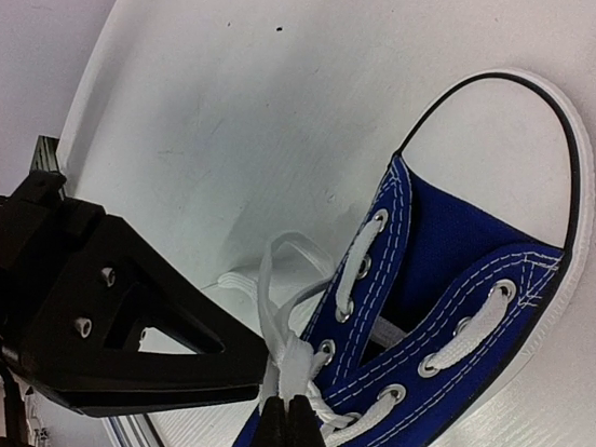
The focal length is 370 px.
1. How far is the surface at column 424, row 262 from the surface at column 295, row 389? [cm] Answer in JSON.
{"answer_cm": 6.0}
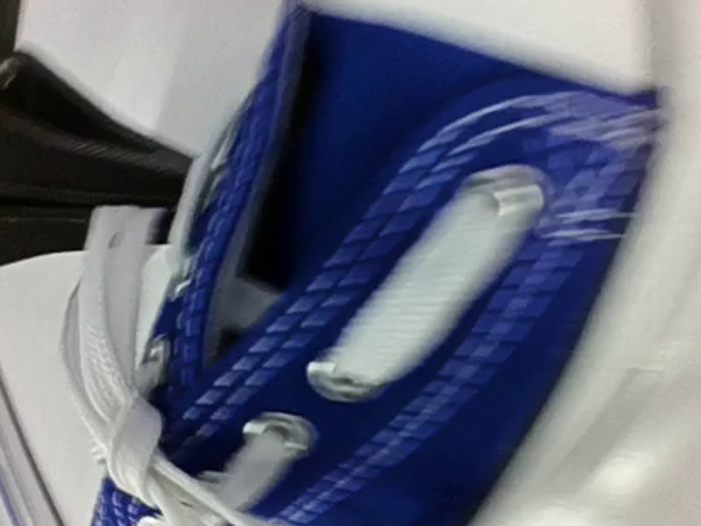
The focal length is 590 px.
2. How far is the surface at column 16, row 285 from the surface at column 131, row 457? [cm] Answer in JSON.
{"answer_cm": 31.9}
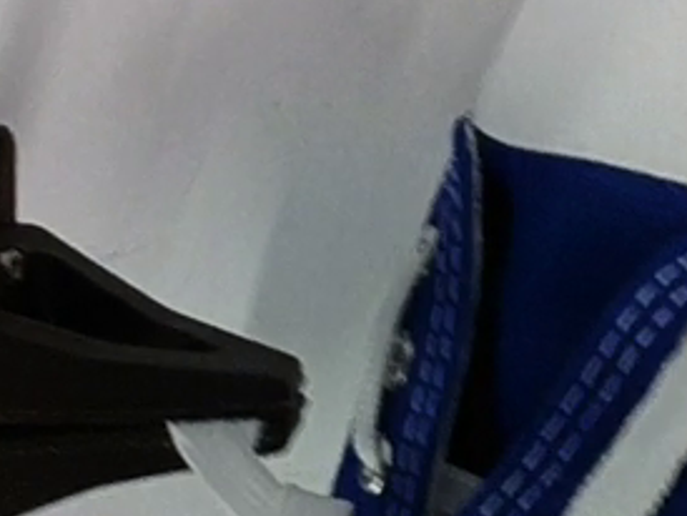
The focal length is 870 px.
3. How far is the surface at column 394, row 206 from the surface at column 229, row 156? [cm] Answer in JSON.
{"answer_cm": 8.4}
